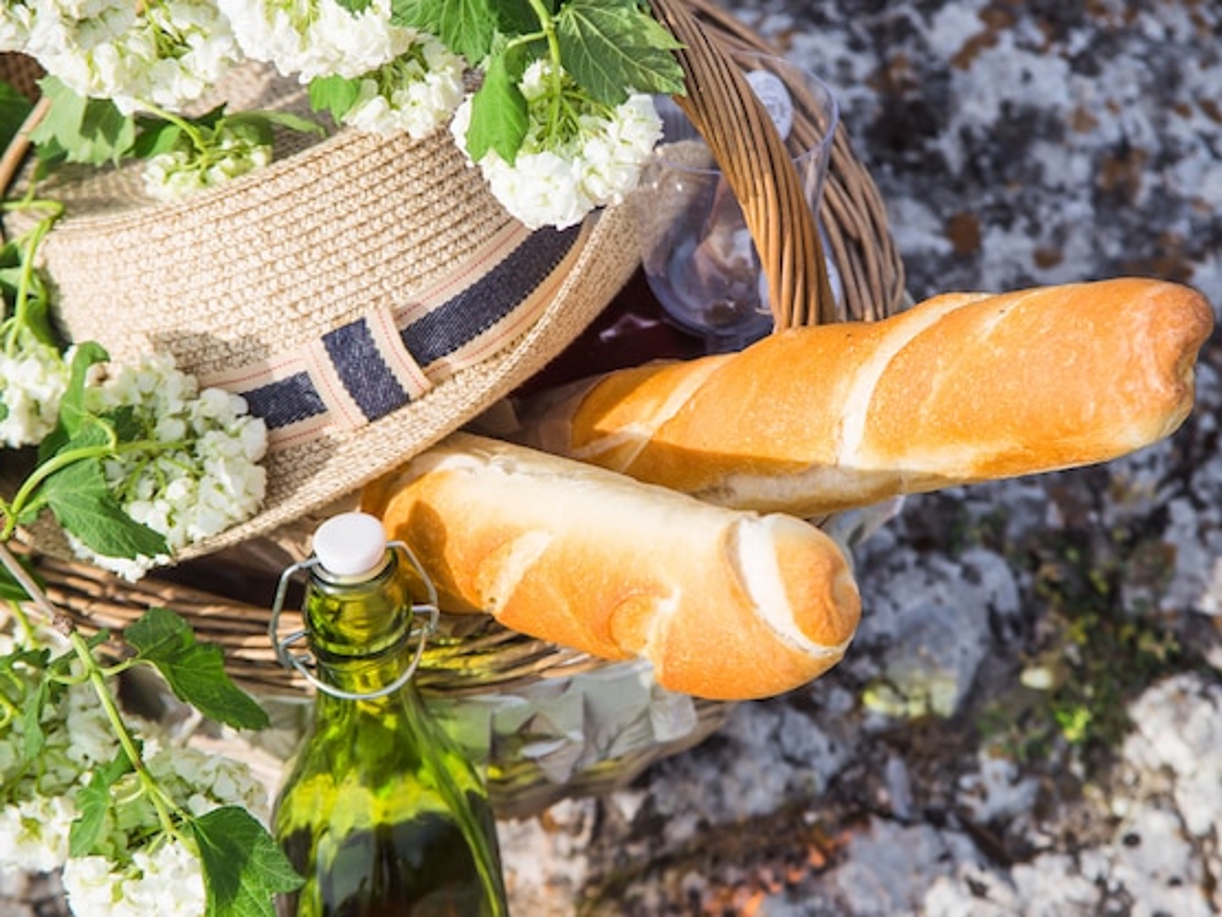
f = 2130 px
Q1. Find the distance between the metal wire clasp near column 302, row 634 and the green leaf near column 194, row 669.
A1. The distance from the metal wire clasp near column 302, row 634 to the green leaf near column 194, row 669 is 54 millimeters.

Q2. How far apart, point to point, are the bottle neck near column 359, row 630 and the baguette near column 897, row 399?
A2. The bottle neck near column 359, row 630 and the baguette near column 897, row 399 sit about 211 millimeters from each other.

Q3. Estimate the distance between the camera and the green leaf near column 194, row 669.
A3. Relative to the camera, the green leaf near column 194, row 669 sits at a depth of 741 millimeters.

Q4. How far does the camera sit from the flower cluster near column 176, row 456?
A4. From where the picture was taken, the flower cluster near column 176, row 456 is about 786 millimeters away.

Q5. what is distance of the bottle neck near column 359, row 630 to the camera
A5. The distance from the camera to the bottle neck near column 359, row 630 is 744 millimeters.

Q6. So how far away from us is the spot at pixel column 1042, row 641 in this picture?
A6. In camera coordinates, the spot at pixel column 1042, row 641 has a depth of 1076 millimeters.

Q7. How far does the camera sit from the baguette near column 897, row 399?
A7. The picture puts the baguette near column 897, row 399 at a depth of 779 millimeters.

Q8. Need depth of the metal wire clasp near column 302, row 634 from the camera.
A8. The metal wire clasp near column 302, row 634 is at a depth of 785 millimeters.

